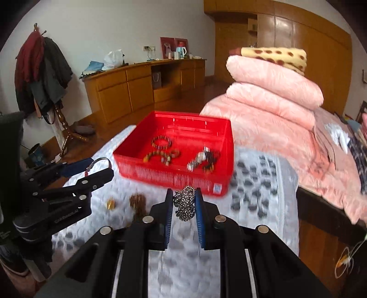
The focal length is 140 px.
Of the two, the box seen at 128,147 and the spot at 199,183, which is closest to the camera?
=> The spot at 199,183
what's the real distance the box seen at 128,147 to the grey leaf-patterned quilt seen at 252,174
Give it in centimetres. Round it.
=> 31 cm
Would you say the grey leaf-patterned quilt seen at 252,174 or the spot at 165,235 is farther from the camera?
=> The grey leaf-patterned quilt seen at 252,174
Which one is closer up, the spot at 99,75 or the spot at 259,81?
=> The spot at 259,81
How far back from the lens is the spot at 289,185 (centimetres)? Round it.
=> 28 cm
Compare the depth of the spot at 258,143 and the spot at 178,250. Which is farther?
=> The spot at 258,143
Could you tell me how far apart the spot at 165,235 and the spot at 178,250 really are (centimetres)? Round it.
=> 16 cm
